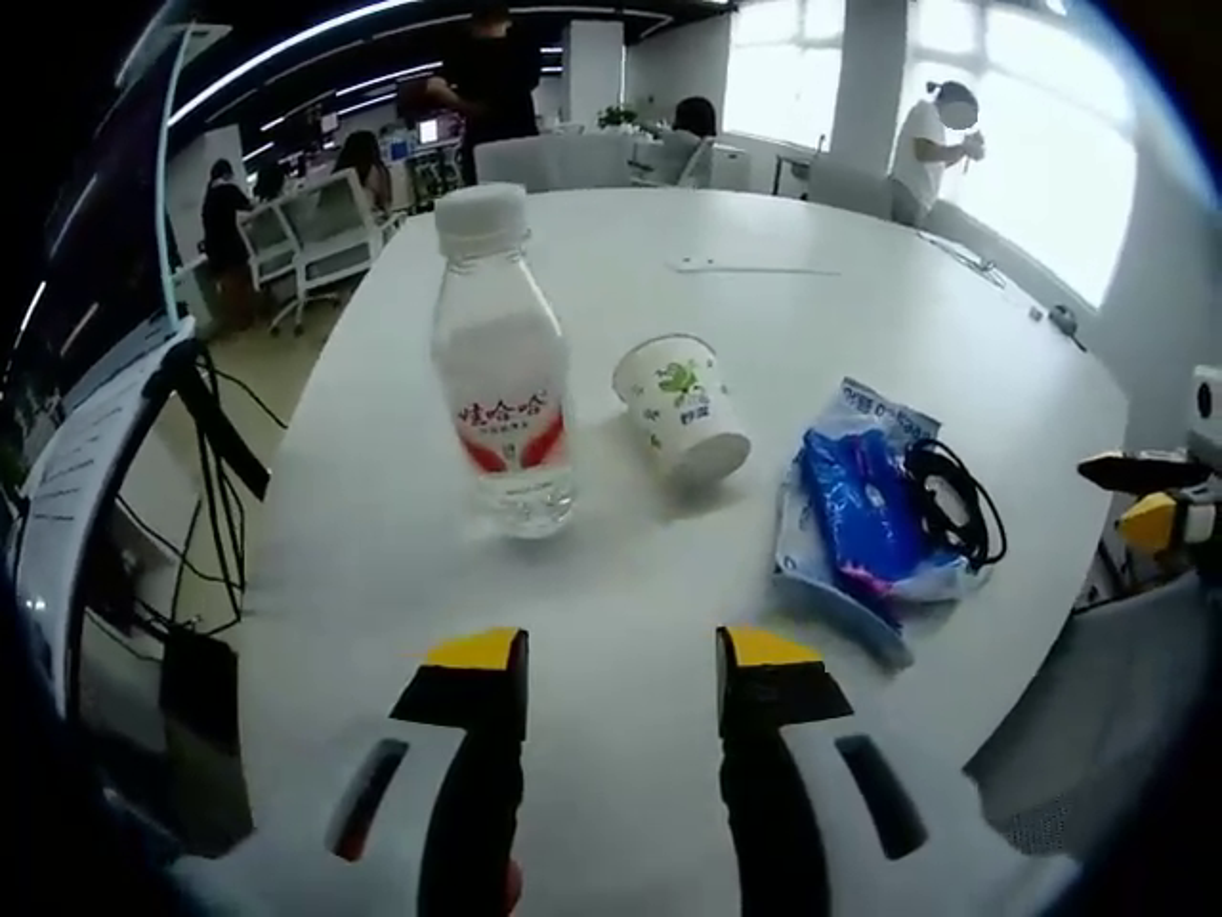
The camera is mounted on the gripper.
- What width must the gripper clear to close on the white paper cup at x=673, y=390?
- 0.057 meters
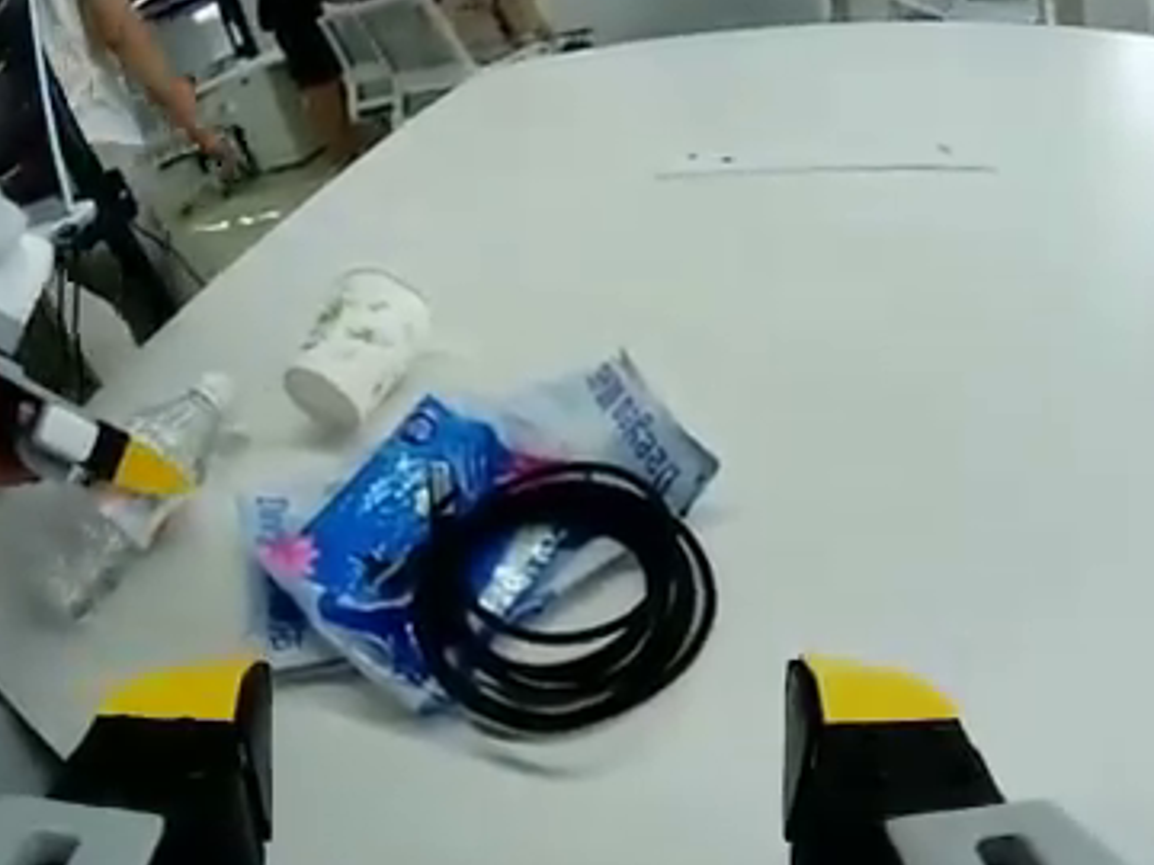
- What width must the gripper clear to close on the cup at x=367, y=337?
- 0.060 meters
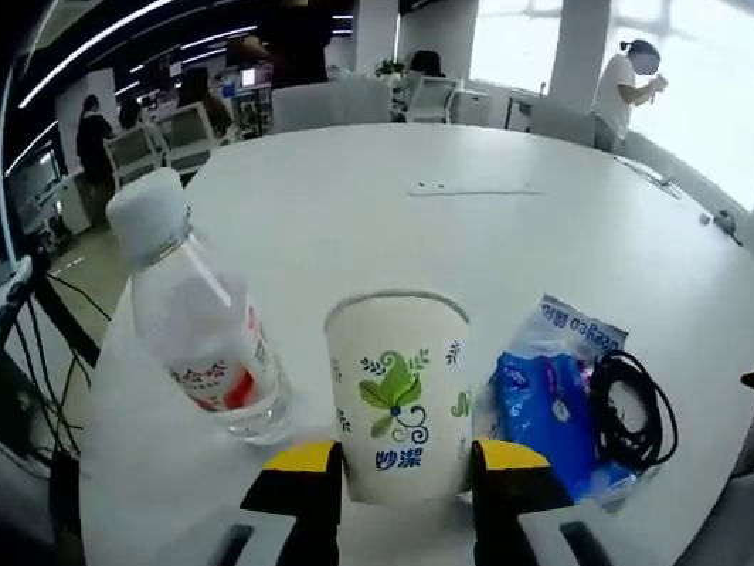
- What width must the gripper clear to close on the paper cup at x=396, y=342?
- 0.052 meters
